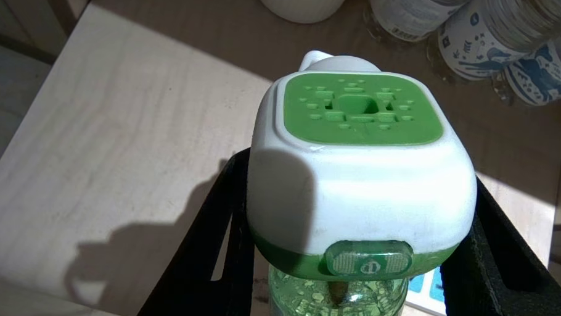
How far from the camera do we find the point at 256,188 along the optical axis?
0.287 ft

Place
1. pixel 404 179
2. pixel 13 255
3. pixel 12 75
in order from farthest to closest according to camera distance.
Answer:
pixel 12 75, pixel 13 255, pixel 404 179

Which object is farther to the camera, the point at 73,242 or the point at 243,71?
the point at 243,71

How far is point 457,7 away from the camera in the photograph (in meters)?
0.315

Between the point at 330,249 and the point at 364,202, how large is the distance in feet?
0.039

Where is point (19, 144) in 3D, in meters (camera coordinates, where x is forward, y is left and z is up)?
(0.292, 0.180, 0.009)

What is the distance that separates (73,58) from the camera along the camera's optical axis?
1.035 feet

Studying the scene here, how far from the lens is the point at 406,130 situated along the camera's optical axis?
3.35 inches

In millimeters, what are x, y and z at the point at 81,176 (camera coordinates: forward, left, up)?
(296, 140, -13)

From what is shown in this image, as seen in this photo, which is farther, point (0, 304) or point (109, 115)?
point (0, 304)

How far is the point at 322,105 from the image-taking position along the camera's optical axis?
93mm

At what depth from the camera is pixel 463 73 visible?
0.357 meters

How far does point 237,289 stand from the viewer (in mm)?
87

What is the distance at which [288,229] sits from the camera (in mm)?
82

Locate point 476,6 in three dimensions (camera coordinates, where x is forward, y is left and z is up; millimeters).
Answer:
(311, -155, 120)

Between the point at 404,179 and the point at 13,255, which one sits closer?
the point at 404,179

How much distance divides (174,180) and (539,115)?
1.214 feet

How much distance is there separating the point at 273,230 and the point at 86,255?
0.247 metres

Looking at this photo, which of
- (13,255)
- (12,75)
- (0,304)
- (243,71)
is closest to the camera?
(13,255)

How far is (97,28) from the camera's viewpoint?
32.6 centimetres

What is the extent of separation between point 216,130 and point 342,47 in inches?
5.60

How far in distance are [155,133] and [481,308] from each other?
0.277 metres

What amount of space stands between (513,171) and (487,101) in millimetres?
75
